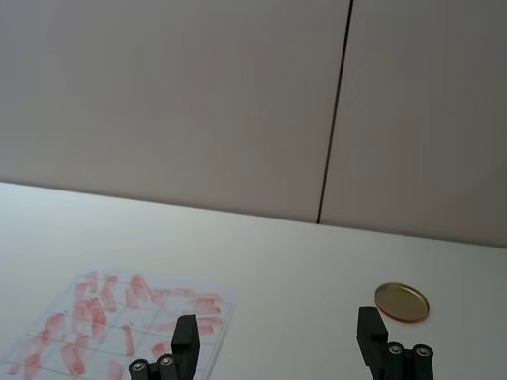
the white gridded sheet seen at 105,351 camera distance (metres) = 0.385
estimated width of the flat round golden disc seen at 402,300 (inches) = 2.6
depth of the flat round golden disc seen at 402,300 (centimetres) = 45.9
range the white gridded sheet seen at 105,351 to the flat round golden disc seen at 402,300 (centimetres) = 33.7
